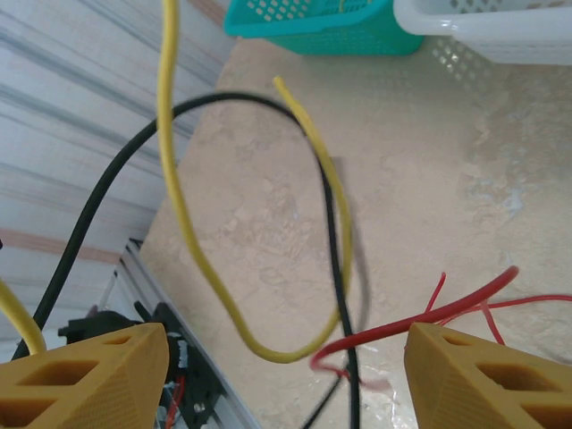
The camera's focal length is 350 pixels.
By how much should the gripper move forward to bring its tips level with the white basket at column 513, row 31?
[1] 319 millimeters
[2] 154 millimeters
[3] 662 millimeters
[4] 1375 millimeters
[2]
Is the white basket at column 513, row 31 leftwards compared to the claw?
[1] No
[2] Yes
[1]
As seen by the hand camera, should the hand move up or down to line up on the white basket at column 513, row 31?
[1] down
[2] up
[2]
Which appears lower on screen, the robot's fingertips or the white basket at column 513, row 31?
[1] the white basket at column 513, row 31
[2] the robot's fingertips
[2]
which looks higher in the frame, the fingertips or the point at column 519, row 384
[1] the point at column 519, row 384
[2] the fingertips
[2]
